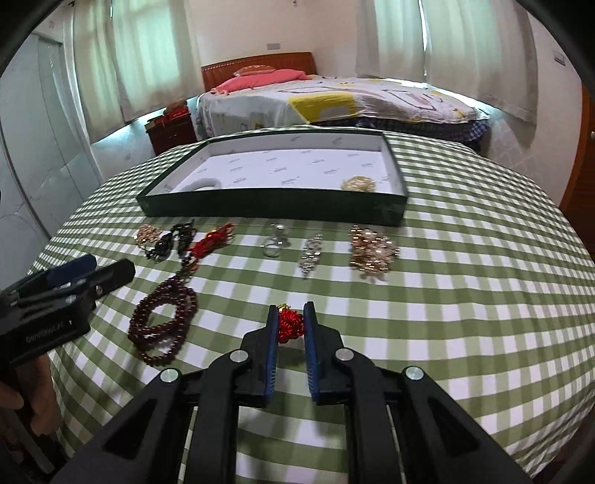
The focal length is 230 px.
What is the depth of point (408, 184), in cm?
25.6
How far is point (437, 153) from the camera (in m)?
0.330
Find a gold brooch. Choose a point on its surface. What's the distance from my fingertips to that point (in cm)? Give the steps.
Where the fingertips would meet: pixel (291, 318), depth: about 12.9 cm
Gold brooch: pixel (372, 251), depth: about 16.7 cm
Forward = object depth - fingertip depth = 16.7 - 12.9 = 3.8 cm
Right of the fingertips: about 6.2 cm
Down from the fingertips: about -4.0 cm
Straight-line distance = sqrt(forward^2 + right^2 + down^2) = sqrt(3.8^2 + 6.2^2 + (-4.0)^2) = 8.3 cm
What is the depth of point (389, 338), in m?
0.129
